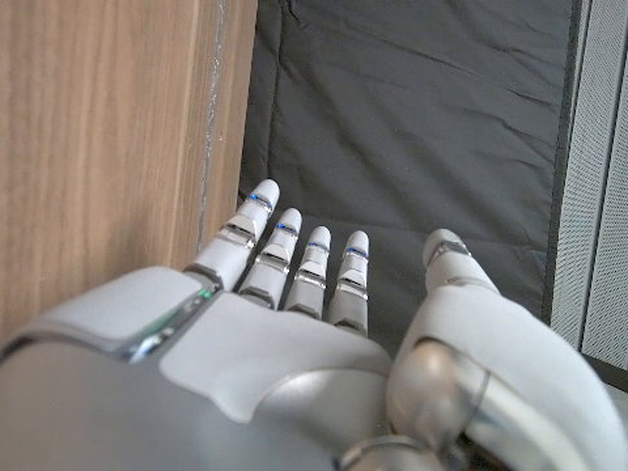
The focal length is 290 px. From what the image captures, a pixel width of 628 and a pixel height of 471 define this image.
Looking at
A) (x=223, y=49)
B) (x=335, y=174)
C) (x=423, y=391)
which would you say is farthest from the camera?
(x=335, y=174)

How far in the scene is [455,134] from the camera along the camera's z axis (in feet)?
2.166

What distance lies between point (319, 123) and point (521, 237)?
1.786ft

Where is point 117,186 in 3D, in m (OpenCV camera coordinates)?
(-0.106, -0.024, 0.164)

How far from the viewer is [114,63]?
15.3cm

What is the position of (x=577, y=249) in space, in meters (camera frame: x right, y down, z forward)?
(1.125, 0.055, 1.187)

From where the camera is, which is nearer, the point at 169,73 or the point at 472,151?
the point at 169,73

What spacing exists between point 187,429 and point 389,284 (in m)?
0.606

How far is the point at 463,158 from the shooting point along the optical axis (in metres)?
0.660

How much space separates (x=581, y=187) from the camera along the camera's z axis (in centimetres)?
109.7

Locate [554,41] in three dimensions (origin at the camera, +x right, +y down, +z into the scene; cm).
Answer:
(61.1, -45.6, 72.7)

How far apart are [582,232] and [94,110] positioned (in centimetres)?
159.7

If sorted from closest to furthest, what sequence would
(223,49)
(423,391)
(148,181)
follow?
1. (423,391)
2. (148,181)
3. (223,49)

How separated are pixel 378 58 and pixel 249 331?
0.685m

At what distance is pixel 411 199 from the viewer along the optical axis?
2.066 feet

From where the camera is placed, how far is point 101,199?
151 mm

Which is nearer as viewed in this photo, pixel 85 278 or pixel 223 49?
pixel 85 278

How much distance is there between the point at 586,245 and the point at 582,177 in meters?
0.300

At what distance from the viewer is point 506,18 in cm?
69.7

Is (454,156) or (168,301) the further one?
(454,156)

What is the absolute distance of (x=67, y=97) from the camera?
0.408ft

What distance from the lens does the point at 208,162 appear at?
1.094 ft

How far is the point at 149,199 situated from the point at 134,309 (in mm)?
159
